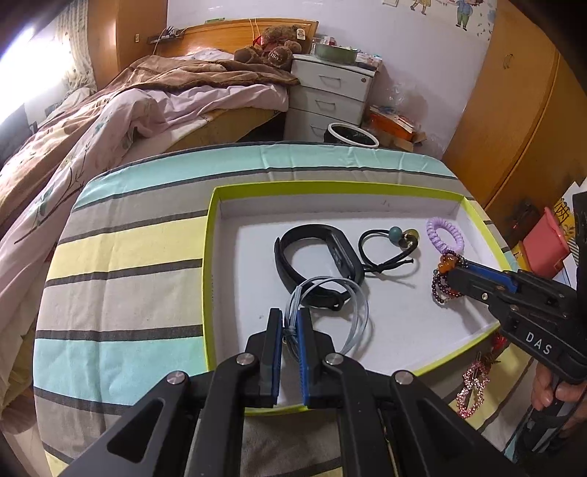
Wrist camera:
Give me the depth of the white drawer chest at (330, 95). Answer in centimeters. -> 88.3 centimeters.
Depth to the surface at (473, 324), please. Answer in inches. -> 5.9 inches.
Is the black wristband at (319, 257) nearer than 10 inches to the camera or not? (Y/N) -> Y.
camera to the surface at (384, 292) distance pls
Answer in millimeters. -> 159 millimeters.
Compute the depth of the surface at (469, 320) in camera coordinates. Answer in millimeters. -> 152 millimeters.
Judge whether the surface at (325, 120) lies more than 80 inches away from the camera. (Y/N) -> N.
